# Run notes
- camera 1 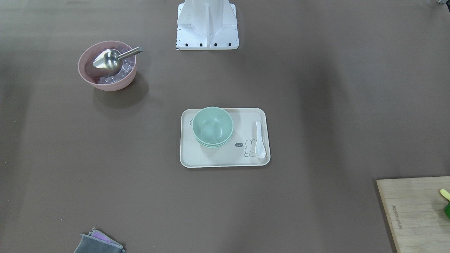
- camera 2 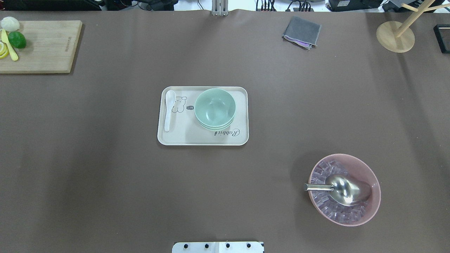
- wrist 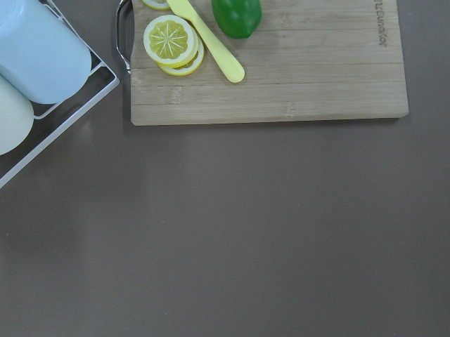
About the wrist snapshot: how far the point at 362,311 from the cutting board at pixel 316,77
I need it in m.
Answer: 0.280 metres
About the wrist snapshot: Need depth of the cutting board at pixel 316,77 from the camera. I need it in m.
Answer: 0.390 metres
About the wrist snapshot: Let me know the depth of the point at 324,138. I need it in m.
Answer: 0.397 metres
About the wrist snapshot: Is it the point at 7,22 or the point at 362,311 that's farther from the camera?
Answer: The point at 362,311
